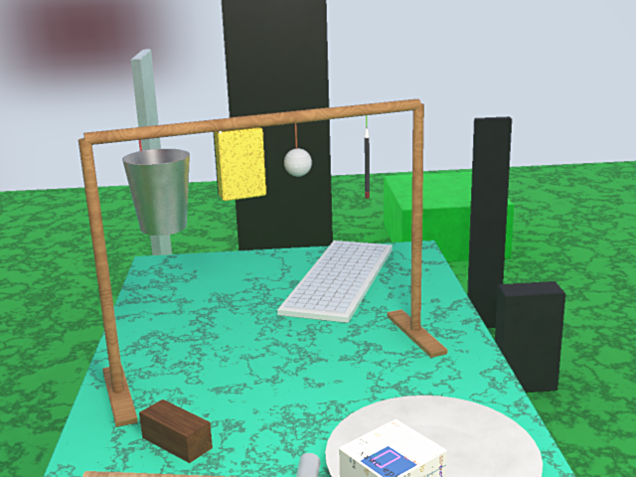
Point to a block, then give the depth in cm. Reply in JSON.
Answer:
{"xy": [176, 430], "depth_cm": 100.0}

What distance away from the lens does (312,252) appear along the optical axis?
168.5 centimetres

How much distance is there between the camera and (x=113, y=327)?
111.1 centimetres

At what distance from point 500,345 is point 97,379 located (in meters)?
1.824

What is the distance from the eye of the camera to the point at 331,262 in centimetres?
158.2

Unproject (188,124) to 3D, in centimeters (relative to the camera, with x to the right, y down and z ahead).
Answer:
(-17.5, -15.3, 105.9)

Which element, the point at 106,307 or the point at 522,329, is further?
the point at 522,329

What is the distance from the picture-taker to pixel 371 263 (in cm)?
157.2

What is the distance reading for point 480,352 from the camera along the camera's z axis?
1.251 metres

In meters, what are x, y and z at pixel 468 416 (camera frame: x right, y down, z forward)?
(0.203, 0.241, 1.061)

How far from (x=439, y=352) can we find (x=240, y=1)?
6.058 feet

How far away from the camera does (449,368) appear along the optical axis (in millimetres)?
1206

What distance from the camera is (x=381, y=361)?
123.3 centimetres

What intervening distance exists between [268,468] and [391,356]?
0.332 m

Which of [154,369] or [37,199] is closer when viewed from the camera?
[154,369]

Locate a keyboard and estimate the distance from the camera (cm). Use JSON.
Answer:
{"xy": [336, 282], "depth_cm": 148.7}

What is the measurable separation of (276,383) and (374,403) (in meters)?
0.167

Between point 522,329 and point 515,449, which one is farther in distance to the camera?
point 522,329

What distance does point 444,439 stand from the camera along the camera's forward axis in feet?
3.363
